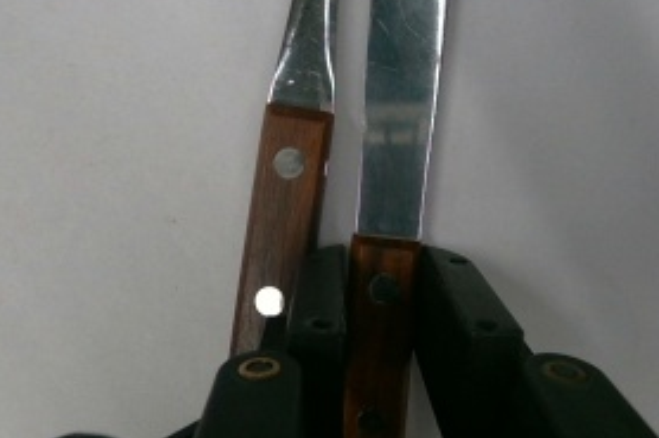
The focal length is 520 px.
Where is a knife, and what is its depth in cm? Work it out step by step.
Location: (411, 112)
Opposite edges: (351, 245), (417, 251)
Size in the image = √((417 - 351)² + (251 - 245)²) = 66 px
Actual size ≈ 1.1 cm
Distance from the camera = focal length · actual size / size in the image = 520 · 1.1 / 66 = 8.7 cm
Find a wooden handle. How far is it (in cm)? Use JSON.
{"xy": [297, 136], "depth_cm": 9.4}
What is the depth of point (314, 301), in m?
0.075
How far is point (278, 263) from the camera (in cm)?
9.4
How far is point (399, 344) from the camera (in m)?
0.087
